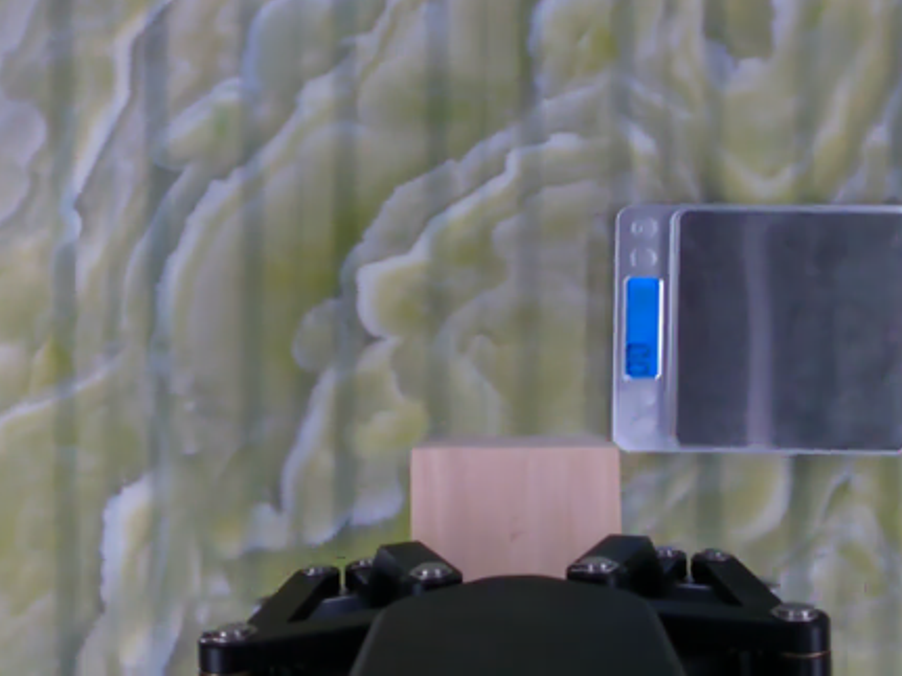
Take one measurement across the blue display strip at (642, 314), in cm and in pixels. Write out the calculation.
Real size ≈ 4.3 cm
Opposite edges: (642, 277), (642, 377)
Size in the image = 377 - 277 = 100 px
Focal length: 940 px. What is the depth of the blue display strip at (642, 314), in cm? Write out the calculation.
Depth = focal length × real size / size in the image = 940 × 4.3 / 100 = 40.4 cm
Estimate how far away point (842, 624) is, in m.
0.425
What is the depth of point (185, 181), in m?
0.411
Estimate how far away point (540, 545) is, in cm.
18.3
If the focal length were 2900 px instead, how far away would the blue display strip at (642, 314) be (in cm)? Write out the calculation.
Depth = focal length × real size / size in the image = 2900 × 4.3 / 100 = 124.7 cm
